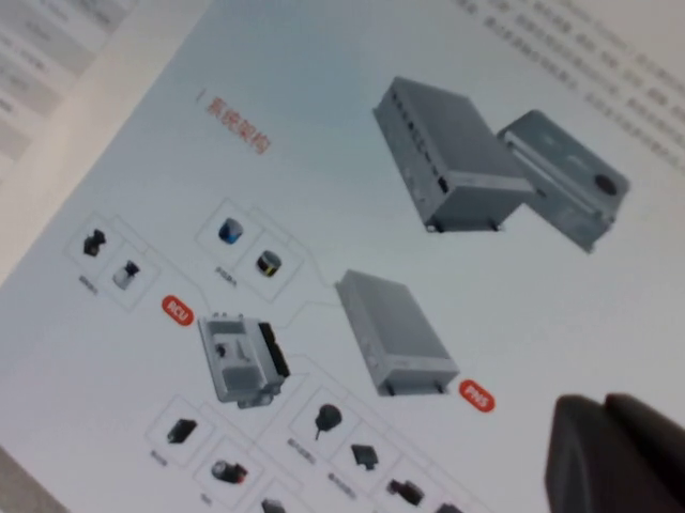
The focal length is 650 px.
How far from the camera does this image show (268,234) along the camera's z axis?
210 mm

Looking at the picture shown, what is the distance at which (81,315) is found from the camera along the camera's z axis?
0.219m

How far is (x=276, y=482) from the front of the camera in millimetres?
204

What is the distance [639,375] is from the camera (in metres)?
0.186

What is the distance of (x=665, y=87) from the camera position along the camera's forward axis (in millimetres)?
191

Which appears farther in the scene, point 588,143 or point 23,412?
point 23,412

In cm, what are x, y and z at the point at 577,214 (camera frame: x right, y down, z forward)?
(7.0, -1.7, 19.2)

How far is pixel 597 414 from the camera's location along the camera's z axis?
0.346ft

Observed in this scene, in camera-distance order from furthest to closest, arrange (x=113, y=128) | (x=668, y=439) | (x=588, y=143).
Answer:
(x=113, y=128) → (x=588, y=143) → (x=668, y=439)

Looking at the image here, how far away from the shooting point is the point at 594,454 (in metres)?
0.093

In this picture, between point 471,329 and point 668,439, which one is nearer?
point 668,439

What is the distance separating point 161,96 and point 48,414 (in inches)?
4.44

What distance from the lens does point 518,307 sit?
193mm

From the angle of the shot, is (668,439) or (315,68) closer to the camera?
(668,439)

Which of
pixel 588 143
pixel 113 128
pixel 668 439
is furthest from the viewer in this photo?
pixel 113 128

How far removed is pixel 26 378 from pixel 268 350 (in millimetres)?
85

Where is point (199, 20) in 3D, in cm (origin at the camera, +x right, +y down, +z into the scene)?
(-4.7, -8.3, 21.8)

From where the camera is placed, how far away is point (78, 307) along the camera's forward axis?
21.9cm

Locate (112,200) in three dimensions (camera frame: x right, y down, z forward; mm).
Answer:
(-76, -24, 219)

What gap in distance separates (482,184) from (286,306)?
0.072 meters

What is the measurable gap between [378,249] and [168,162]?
0.076 meters

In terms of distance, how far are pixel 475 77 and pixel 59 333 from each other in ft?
0.523

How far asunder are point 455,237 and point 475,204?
0.012 metres
